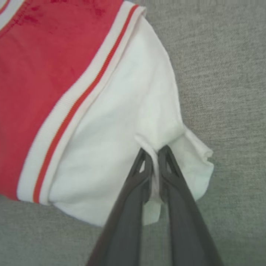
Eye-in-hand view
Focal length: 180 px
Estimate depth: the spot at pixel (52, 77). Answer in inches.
The spot at pixel (52, 77) sits about 4.8 in away.
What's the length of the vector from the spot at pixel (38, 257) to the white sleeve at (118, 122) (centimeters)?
Somewhere around 11.9 cm.
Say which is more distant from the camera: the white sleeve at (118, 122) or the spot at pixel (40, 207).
I think the spot at pixel (40, 207).
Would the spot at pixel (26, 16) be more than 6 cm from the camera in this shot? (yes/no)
Yes.
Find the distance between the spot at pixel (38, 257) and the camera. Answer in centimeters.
13.7 cm.
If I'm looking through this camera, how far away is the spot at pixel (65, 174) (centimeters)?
About 11.1 cm.
